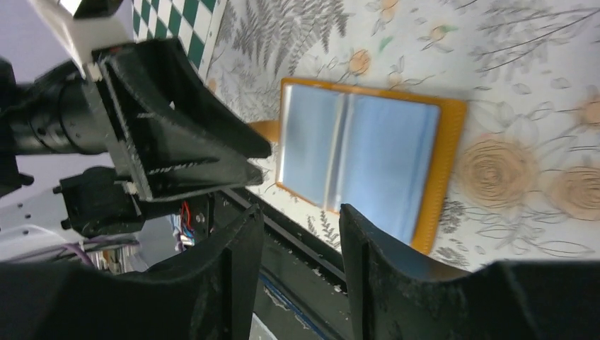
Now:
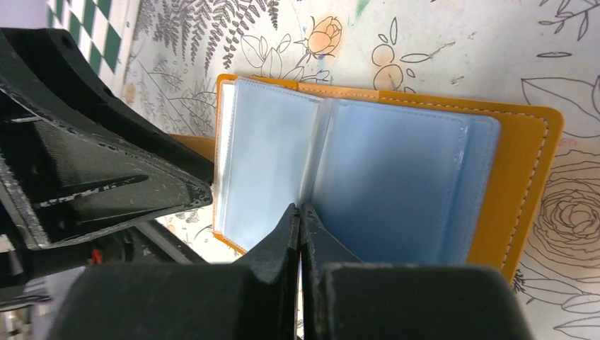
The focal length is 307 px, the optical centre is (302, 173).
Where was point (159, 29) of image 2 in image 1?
[237, 41]
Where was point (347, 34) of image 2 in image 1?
[373, 62]
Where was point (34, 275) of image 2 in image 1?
[147, 217]
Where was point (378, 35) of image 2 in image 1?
[392, 65]
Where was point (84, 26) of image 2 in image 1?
[170, 30]
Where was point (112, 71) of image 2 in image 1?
[197, 67]
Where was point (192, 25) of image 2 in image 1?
[265, 42]
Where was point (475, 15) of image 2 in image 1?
[445, 61]
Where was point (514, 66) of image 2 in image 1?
[463, 92]
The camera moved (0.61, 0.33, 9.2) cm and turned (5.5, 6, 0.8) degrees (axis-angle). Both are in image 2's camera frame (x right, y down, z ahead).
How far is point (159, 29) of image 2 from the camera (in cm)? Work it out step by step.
Same point in image 1: (237, 41)
Lens distortion: small
Without the rotation = (237, 41) rotated by (-5.5, -6, -0.8) degrees = (204, 73)
Disparity in x = 204 − 159 = 45 px
Pixels from centre = 204 − 302 = -98 px
Depth = (focal length × move right − pixels from centre × move ahead) / disparity = (307 × 0.61 − (-98) × 9.2) / 45 = (187.27 − (-901.6)) / 45 = 1088.87 / 45 = 24.2 cm
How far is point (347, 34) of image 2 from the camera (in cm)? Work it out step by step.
Same point in image 1: (373, 62)
Lens distortion: small
Without the rotation = (373, 62) rotated by (-5.5, -6, -0.8) degrees = (337, 95)
Disparity in y = 95 − 34 = 61 px
Pixels from centre = 95 − 173 = -78 px
Depth = (focal length × move down − pixels from centre × move ahead) / disparity = (307 × 0.33 − (-78) × 9.2) / 61 = (101.31 − (-717.6)) / 61 = 818.91 / 61 = 13.4 cm
